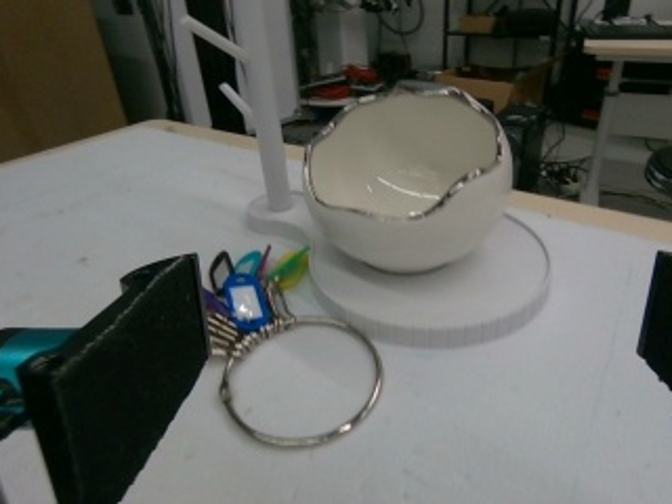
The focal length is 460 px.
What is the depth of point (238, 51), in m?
0.318
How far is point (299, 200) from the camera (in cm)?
40.6
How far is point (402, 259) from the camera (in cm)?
27.1
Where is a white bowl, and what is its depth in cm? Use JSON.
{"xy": [408, 160], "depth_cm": 34.1}
